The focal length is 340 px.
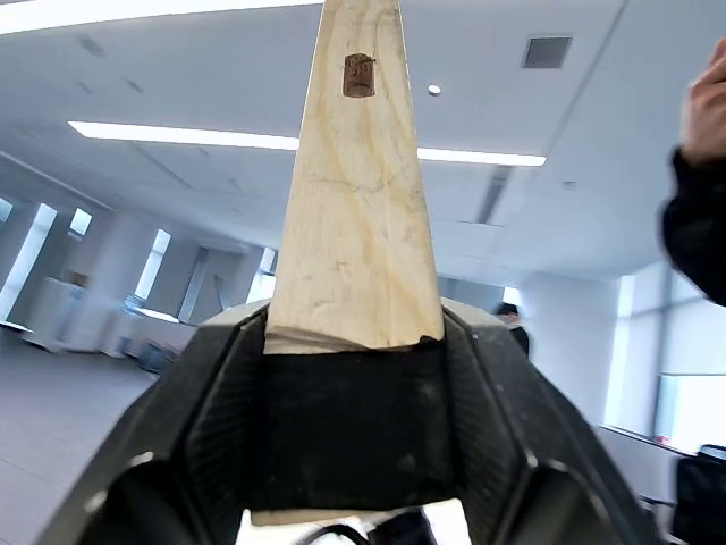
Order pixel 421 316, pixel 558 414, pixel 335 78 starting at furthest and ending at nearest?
pixel 335 78, pixel 421 316, pixel 558 414

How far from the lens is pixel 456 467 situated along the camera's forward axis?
71 millimetres

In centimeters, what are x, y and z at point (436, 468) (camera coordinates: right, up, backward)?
(1.5, -3.7, -7.1)

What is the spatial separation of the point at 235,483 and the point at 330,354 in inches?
1.20

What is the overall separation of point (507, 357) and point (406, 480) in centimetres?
3.3

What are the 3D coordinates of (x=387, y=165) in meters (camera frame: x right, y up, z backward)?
(0.007, 0.035, -0.098)

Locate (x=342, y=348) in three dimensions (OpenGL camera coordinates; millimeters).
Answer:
(-5, -13, -78)

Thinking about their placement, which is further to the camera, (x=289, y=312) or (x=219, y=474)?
(x=289, y=312)

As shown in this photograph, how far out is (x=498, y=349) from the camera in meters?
0.065

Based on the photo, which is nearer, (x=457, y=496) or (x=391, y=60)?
(x=457, y=496)

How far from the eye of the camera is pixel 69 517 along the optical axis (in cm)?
4.4

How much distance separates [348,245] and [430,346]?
0.032 metres

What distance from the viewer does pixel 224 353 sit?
0.065 metres

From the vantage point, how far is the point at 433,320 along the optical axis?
0.079 m

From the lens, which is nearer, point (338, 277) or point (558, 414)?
point (558, 414)

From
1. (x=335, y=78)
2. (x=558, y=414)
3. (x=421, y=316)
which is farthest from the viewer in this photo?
(x=335, y=78)

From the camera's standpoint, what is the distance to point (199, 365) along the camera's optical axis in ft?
0.207

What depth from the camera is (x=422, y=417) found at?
0.074 m

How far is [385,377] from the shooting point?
76 millimetres

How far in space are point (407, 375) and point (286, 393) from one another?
0.089ft

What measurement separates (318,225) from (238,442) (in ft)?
0.176

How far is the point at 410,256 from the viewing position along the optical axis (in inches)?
3.39
